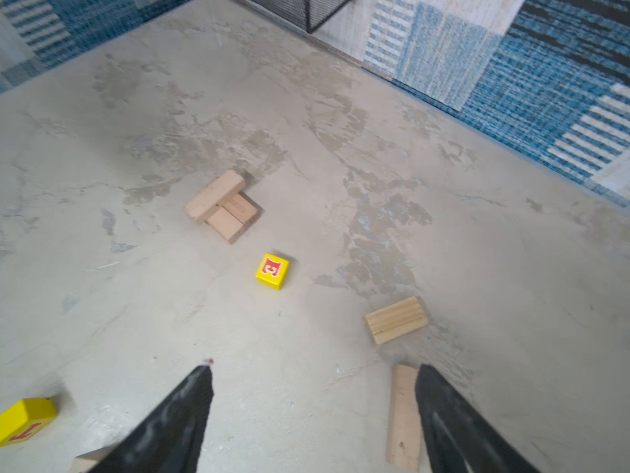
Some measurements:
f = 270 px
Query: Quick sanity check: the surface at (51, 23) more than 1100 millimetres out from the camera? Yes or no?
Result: no
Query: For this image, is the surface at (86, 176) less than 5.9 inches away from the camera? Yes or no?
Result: no
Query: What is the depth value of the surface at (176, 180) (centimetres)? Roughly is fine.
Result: 36 centimetres
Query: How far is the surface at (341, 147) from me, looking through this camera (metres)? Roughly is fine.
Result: 0.40 metres
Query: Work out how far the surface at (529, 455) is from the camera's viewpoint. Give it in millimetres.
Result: 247 millimetres
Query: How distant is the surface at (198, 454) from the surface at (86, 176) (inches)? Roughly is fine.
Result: 16 inches
